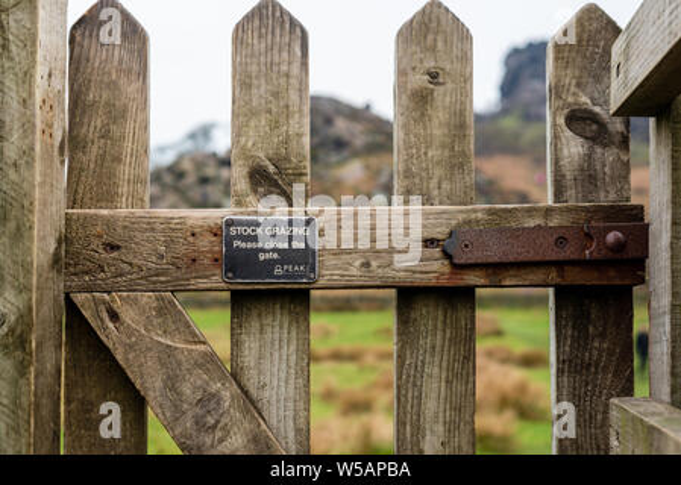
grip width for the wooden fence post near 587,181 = 9cm
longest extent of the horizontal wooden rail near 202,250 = 63cm
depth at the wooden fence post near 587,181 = 105cm
